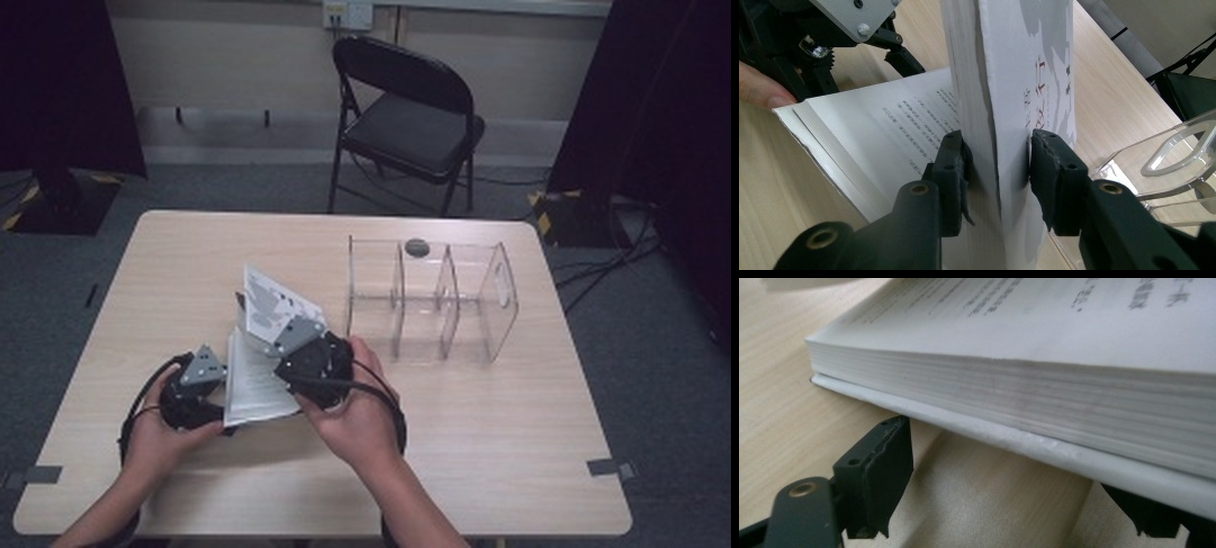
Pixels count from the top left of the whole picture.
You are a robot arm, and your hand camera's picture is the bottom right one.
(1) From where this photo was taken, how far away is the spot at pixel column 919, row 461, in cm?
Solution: Around 11.3 centimeters.
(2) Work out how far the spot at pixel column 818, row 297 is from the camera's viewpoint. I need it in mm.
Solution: Looks like 177 millimeters.
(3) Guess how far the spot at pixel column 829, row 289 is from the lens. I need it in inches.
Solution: That's 7.2 inches.
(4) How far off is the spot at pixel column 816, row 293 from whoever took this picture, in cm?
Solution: Approximately 18.0 centimeters.
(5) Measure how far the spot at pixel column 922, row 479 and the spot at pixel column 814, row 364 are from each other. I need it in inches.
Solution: Best guess: 3.4 inches.
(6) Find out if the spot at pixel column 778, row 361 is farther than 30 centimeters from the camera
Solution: no
